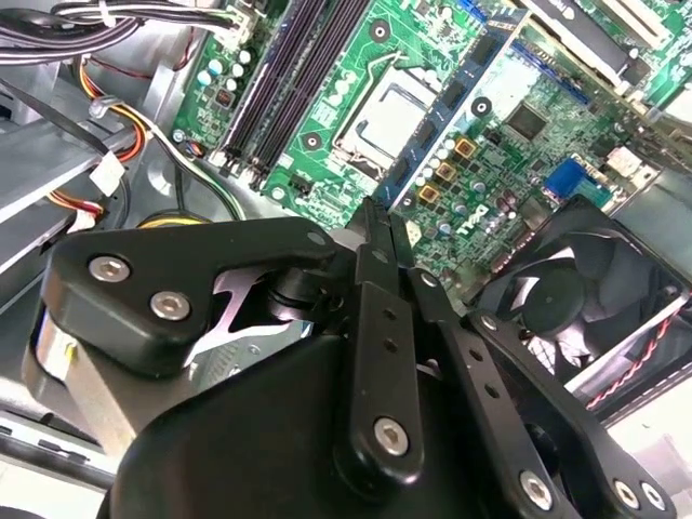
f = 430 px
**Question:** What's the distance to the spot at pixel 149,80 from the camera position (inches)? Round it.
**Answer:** 11

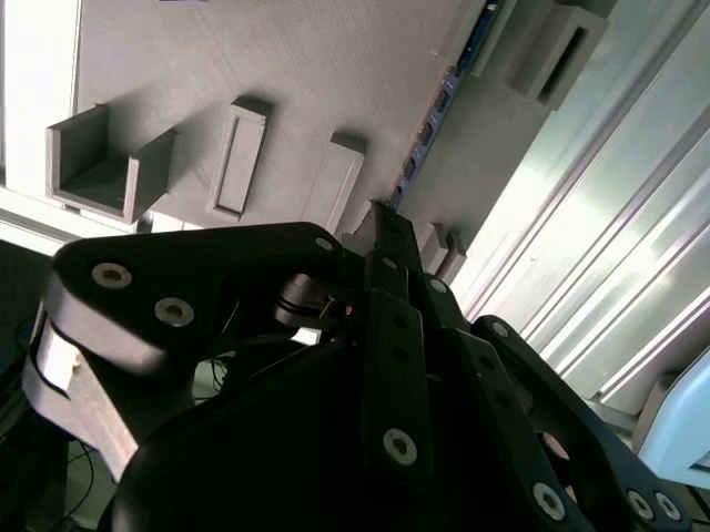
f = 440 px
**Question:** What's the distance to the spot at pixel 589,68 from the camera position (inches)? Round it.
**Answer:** 8

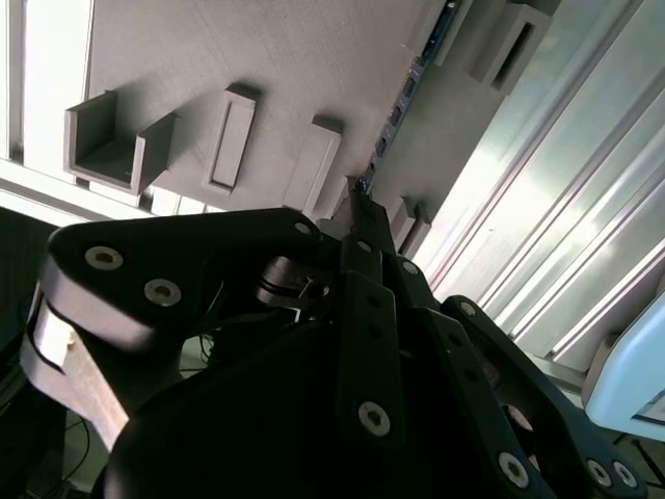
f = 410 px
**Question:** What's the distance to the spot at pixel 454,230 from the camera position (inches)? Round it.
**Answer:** 10

